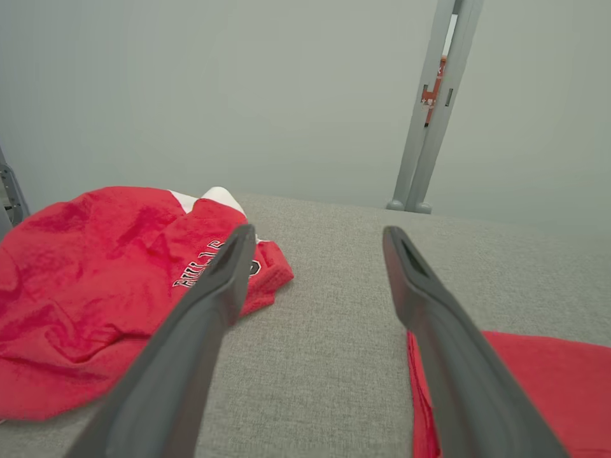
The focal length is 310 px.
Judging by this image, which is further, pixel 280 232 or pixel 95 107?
pixel 95 107

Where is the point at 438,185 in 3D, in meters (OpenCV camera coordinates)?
(0.311, -0.102, 0.718)

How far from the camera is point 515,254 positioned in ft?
1.138

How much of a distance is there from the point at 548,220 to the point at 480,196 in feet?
0.615

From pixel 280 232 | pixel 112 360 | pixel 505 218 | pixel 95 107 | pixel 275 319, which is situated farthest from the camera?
pixel 505 218

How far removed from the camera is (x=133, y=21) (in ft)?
1.924

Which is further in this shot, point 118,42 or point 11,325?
point 118,42

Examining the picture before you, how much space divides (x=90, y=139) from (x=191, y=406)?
0.854m

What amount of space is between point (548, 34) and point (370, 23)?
0.331m

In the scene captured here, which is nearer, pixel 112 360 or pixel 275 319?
pixel 112 360

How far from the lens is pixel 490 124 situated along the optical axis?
0.634 metres

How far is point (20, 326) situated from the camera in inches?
7.53

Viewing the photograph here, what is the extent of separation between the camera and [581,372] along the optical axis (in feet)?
0.703

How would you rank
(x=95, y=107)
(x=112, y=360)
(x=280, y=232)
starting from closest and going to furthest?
(x=112, y=360)
(x=280, y=232)
(x=95, y=107)

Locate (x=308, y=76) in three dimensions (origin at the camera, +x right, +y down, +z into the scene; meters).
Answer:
(0.006, -0.309, 0.616)

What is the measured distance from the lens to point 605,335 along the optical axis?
0.247 metres

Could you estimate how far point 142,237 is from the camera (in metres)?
0.310

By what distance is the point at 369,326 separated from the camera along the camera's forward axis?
24.3cm

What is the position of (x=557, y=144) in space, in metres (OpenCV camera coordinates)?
(0.542, -0.181, 0.639)

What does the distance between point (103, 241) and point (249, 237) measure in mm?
262

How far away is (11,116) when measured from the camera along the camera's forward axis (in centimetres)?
70.4

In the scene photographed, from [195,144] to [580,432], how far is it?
0.747 m

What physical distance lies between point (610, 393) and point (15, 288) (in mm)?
416
